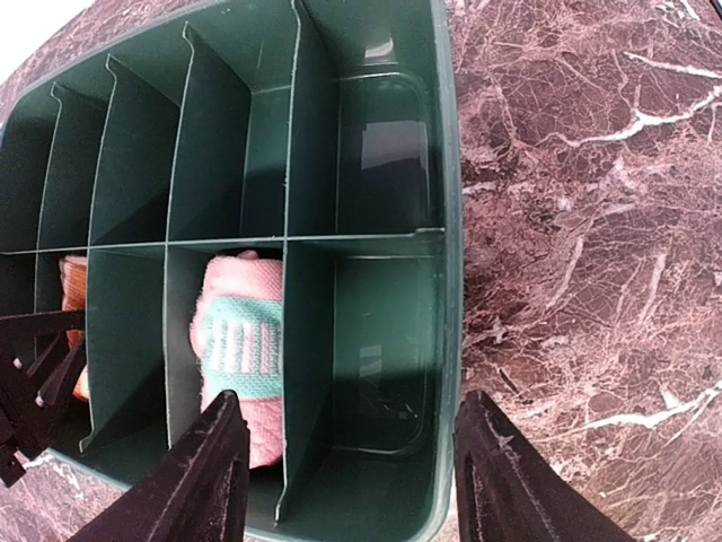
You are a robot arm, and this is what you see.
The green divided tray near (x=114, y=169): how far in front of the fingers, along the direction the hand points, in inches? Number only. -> 5.3
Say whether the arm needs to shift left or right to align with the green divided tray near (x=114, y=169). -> left
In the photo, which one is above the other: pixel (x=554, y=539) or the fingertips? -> the fingertips
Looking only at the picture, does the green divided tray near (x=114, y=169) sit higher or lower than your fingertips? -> higher
